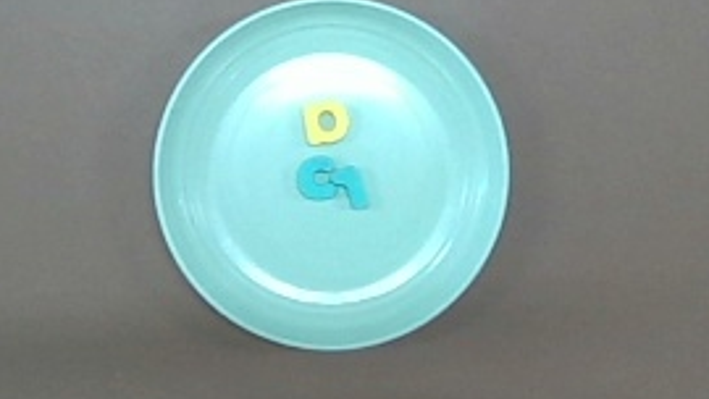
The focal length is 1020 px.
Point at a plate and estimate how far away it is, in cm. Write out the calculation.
Location: (329, 137)
Opposite edges: (156, 174), (508, 174)
Size in the image = 508 - 156 = 352 px
Real size: about 19.7 cm
Depth = focal length * real size / size in the image = 1020 * 19.7 / 352 = 57.1 cm
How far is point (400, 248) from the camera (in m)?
0.591
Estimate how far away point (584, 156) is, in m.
0.605
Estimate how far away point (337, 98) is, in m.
0.587
